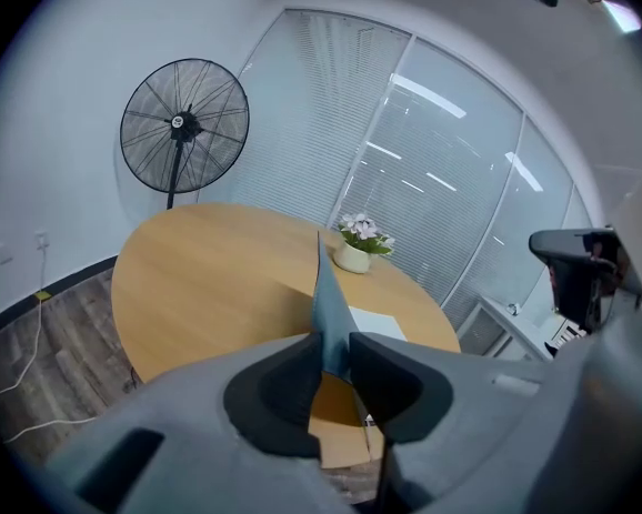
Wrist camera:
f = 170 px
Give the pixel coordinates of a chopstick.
This photo doesn't show any chopstick.
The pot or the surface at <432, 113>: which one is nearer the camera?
The pot.
